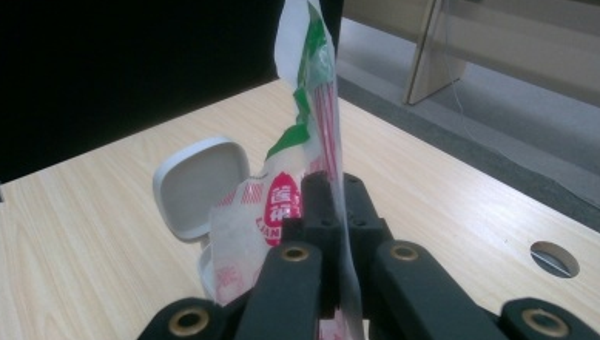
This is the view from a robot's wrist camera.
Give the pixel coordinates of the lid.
column 199, row 187

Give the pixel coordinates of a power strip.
Not in the image

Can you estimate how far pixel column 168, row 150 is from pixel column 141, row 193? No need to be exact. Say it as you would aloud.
Nine centimetres

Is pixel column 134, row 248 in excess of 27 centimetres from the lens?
Yes

